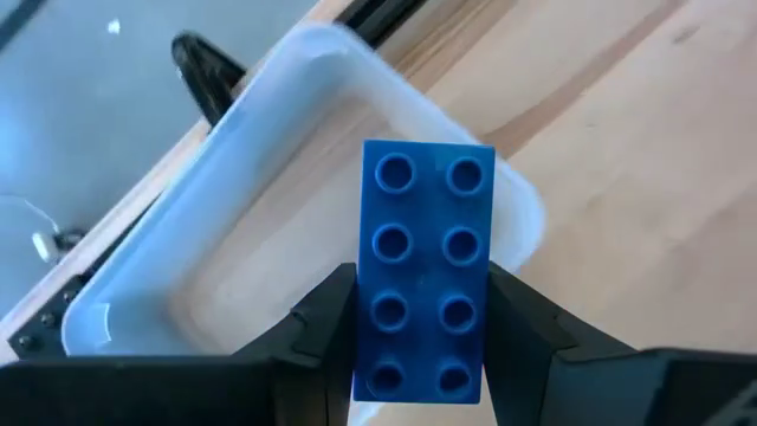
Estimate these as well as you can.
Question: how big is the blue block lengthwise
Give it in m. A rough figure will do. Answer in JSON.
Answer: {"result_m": 0.06}

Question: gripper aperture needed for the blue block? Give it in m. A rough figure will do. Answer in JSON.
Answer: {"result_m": 0.03}

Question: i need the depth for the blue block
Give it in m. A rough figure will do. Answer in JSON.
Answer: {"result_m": 0.09}

